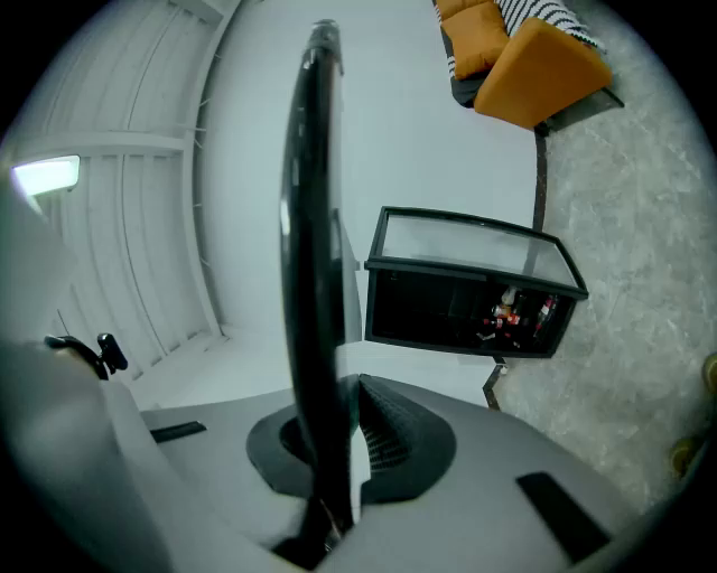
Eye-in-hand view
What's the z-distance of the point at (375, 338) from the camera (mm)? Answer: The point at (375, 338) sits about 746 millimetres away.
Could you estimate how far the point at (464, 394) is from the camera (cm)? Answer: I'd say 104.4 centimetres.
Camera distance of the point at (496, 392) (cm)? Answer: Its depth is about 101.2 centimetres.
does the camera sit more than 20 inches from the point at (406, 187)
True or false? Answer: True.
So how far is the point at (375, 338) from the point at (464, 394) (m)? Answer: Looks like 0.984 metres.
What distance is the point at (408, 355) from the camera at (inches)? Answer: Approximately 43.2 inches.
